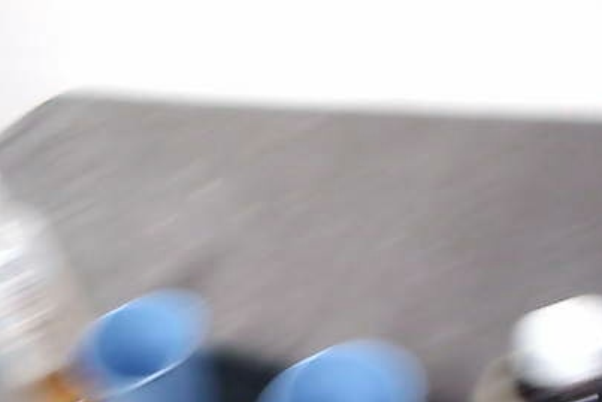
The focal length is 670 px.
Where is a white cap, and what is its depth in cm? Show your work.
Location: (568, 342)
Edges: (561, 302), (583, 380)
Apparent size = √((583 - 561)² + (380 - 302)²) = 81 px
Real size ≈ 3.2 cm
Distance = focal length · real size / apparent size = 670 · 3.2 / 81 = 26.5 cm
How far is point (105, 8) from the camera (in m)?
0.934
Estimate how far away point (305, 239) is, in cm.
67.6
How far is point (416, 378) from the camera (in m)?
0.523
